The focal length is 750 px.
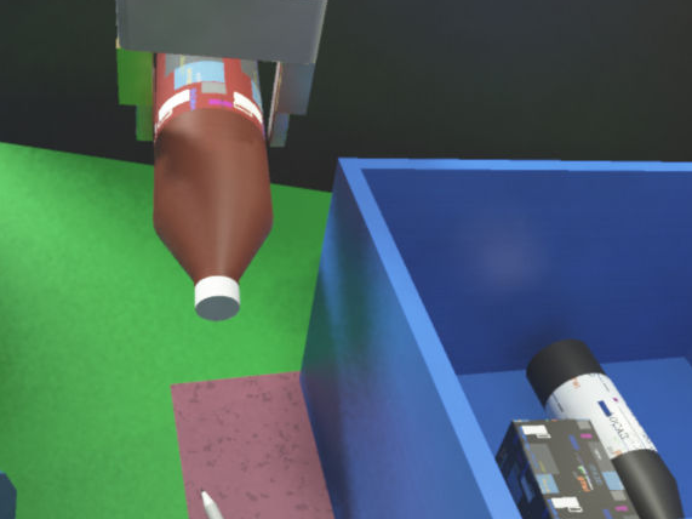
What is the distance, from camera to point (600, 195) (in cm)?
57.3

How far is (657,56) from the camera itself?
2.903ft

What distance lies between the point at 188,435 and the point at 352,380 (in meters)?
0.163

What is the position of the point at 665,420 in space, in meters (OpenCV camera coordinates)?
(0.286, 0.144, 0.671)

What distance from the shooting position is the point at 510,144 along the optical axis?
3.161ft

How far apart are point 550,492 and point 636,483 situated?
3.55 inches

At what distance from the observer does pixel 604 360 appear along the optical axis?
714 mm

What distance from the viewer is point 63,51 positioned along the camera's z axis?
0.905 metres

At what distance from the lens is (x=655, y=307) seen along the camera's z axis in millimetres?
680

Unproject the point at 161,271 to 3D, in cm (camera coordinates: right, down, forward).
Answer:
(-17.6, 1.1, 72.6)

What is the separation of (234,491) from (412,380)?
22.5 cm

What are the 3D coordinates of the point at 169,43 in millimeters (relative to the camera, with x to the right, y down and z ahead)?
(-116, -142, 497)

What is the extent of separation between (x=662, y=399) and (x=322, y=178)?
0.507 meters

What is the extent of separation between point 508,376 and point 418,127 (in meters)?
0.388

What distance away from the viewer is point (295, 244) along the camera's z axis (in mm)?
791

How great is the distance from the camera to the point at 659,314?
68.8cm

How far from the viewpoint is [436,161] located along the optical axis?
527mm
